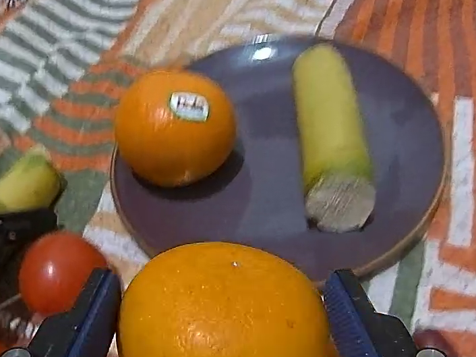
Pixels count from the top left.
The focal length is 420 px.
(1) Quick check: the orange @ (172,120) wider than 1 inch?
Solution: Yes
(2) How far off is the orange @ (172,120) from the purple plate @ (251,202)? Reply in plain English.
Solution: In the real scene, the purple plate @ (251,202) and the orange @ (172,120) are separated by 2.4 inches, point to point.
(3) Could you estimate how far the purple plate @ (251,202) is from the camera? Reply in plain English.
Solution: From the lens, the purple plate @ (251,202) is about 8.8 inches away.
